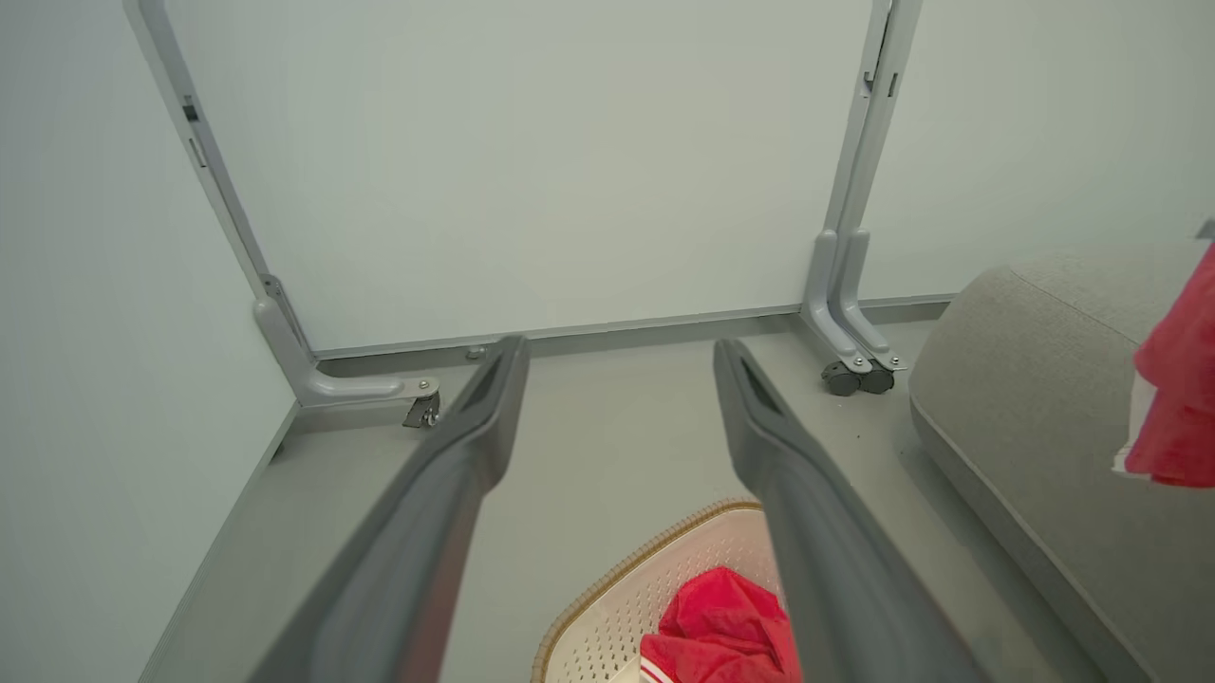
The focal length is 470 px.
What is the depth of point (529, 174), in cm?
71.2
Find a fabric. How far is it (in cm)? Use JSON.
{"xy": [1022, 376], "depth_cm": 47.9}
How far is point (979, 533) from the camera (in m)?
0.601
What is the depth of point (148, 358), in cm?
44.6
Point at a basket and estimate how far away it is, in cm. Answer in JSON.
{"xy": [719, 539], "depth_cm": 49.1}
